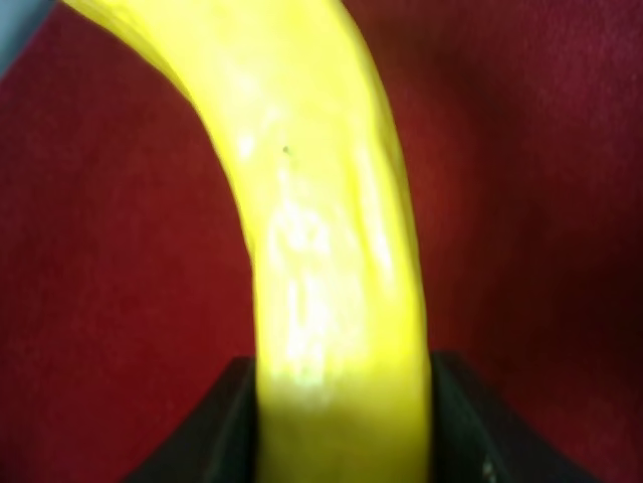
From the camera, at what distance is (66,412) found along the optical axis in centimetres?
27.3

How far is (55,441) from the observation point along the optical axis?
0.879 ft
